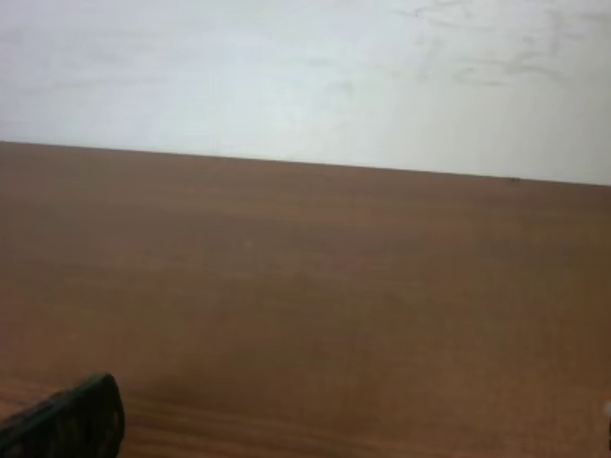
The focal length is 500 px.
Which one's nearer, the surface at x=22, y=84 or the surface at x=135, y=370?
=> the surface at x=135, y=370
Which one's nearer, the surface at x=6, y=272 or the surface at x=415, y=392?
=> the surface at x=415, y=392
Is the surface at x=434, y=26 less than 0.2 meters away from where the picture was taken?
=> no
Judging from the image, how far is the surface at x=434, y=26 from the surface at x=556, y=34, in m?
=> 0.133 meters
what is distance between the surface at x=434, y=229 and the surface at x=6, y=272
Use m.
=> 0.381 meters
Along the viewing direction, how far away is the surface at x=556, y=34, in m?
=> 0.510 meters
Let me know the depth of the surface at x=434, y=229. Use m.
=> 0.493 meters
